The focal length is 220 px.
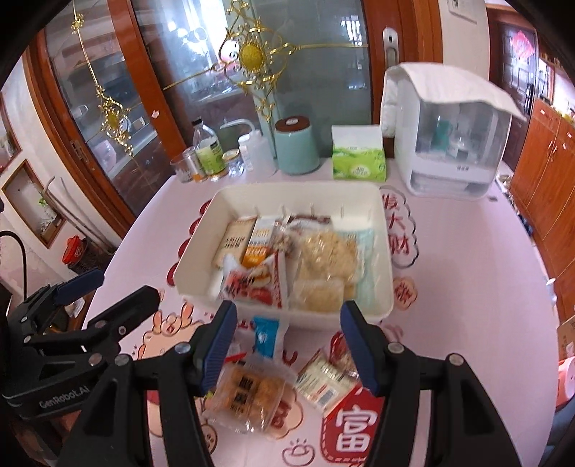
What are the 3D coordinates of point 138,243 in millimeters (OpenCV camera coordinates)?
(-423, -12, 518)

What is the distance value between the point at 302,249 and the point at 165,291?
0.972ft

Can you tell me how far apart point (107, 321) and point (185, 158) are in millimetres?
616

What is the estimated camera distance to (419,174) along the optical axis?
15.00 inches

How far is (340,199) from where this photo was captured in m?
0.397

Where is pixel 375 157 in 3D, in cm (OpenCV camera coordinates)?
(20.0, -20.7, 45.0)

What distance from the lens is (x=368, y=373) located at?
0.071m

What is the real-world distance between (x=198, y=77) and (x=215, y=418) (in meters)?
0.766

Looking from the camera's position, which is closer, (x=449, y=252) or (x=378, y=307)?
(x=378, y=307)

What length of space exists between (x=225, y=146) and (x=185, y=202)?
221mm

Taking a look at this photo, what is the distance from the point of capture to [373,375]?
0.066m

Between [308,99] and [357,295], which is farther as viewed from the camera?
[308,99]

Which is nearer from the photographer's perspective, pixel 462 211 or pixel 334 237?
pixel 334 237

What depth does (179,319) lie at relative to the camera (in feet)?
1.165

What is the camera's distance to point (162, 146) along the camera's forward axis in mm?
616

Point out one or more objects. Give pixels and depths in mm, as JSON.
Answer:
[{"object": "cream plastic bin", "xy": [385, 262], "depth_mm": 271}, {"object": "blue packet", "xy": [266, 336], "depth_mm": 279}, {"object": "white packet", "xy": [321, 380], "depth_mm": 246}]

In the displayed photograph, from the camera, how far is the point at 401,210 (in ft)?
1.373

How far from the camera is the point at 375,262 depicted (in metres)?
0.330
